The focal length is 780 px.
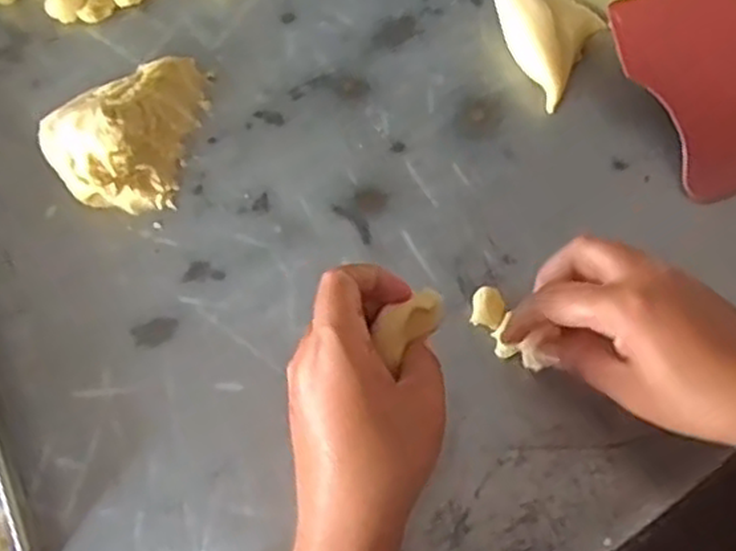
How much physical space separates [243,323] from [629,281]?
0.218m

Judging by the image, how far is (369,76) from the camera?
1.729ft

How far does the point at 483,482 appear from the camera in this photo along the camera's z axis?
42.1cm

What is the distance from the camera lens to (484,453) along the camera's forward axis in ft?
1.404

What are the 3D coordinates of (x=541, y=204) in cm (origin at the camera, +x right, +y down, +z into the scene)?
(10.7, -4.4, 48.3)

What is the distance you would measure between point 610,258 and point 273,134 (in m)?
0.236

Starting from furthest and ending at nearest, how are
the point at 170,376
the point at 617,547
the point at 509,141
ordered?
the point at 509,141, the point at 170,376, the point at 617,547

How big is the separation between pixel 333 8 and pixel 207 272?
21.8 cm

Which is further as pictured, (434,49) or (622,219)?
(434,49)

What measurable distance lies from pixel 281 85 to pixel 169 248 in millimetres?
136

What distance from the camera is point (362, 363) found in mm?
355

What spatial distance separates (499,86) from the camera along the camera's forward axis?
1.699 feet

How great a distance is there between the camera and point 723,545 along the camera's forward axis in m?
0.384

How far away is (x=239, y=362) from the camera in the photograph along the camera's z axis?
1.484ft

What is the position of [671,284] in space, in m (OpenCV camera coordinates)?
(0.142, 0.004, 0.367)

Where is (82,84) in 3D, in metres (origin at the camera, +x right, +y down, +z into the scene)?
(-0.197, -0.133, 0.540)

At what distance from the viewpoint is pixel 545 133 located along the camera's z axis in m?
0.500

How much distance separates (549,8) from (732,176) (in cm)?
15.6

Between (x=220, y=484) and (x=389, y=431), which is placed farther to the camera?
(x=220, y=484)

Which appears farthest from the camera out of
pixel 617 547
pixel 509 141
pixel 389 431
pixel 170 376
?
pixel 509 141

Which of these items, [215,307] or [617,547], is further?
[215,307]

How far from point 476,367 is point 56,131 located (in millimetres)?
297

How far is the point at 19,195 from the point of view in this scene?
503mm
